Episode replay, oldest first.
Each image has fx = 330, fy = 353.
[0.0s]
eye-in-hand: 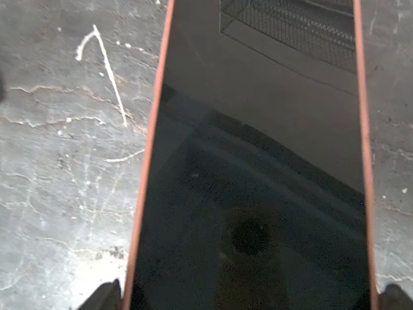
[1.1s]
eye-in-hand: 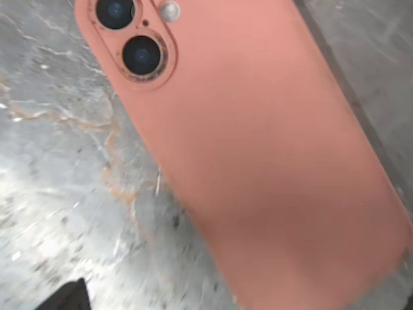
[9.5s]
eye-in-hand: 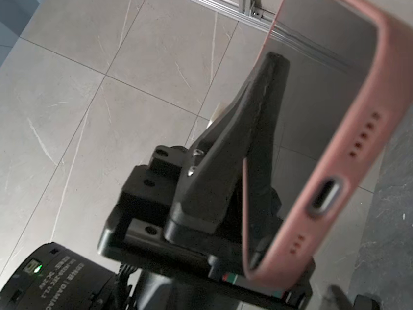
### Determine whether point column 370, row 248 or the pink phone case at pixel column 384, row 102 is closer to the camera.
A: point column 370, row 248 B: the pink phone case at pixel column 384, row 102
B

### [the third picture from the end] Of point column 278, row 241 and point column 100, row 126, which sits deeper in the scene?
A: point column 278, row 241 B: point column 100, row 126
B

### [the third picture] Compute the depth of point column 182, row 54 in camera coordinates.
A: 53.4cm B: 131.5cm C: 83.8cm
C

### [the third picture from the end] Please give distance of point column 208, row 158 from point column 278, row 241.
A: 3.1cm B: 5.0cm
A

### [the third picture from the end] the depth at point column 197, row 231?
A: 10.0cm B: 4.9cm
A

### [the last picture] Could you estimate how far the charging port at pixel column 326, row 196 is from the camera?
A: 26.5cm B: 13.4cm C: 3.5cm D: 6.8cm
D

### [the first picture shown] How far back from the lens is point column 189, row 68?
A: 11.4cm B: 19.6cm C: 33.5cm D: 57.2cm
A

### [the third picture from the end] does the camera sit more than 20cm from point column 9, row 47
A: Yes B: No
A

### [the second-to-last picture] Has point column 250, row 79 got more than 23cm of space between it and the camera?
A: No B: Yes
A

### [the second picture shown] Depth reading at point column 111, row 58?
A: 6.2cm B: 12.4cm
B

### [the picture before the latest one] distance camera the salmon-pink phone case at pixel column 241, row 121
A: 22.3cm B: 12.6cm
B

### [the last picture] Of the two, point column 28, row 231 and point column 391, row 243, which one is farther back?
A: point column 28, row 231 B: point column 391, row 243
A

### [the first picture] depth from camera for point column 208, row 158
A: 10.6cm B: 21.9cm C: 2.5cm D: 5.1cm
A

